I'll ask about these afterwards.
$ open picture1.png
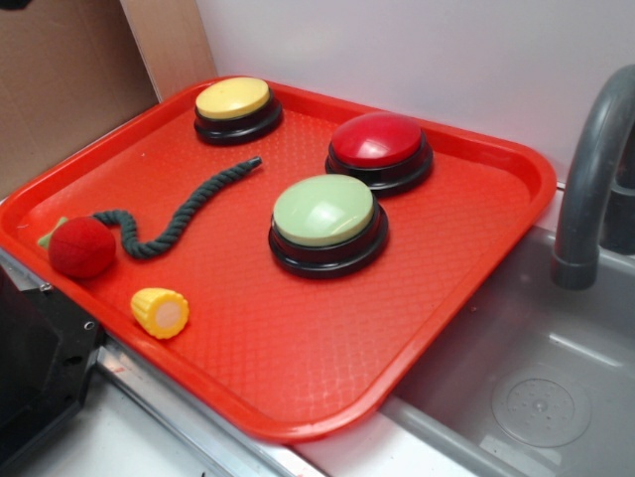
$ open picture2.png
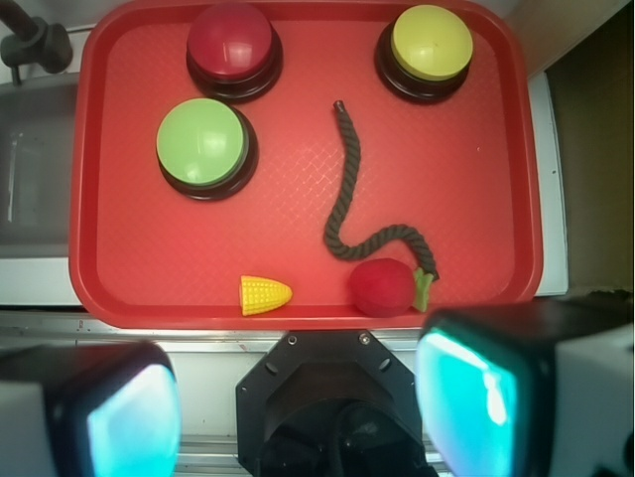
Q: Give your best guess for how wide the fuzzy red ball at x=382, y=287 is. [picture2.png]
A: 2.0 inches
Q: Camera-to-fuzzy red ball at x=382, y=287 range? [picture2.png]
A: 9.7 inches
